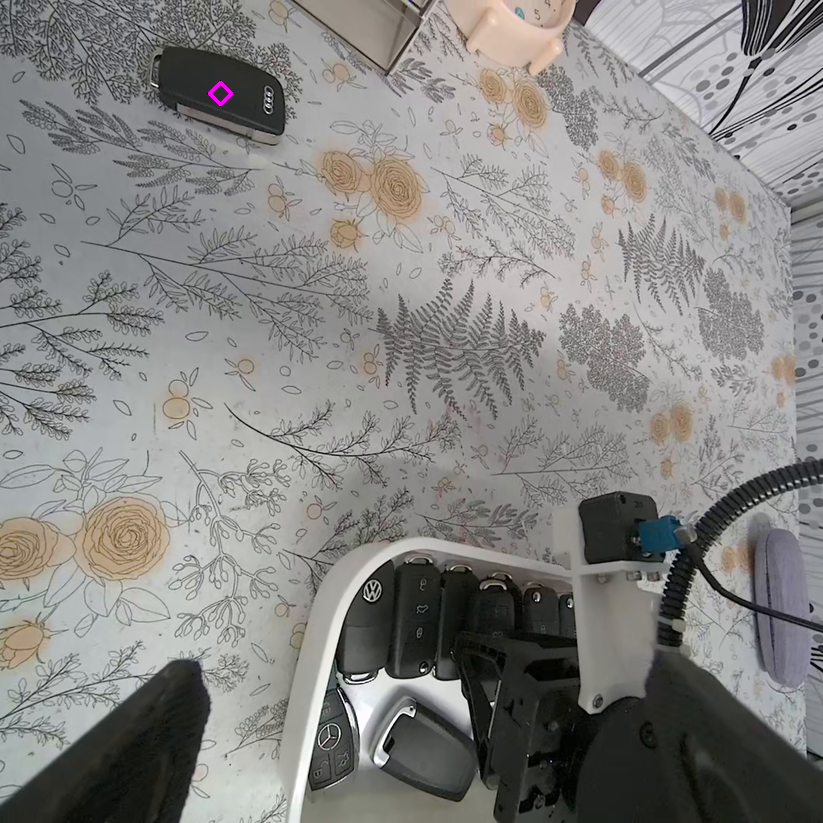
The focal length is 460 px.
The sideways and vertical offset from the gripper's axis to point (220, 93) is 11cm left and 12cm up.
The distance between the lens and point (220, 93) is 25cm.
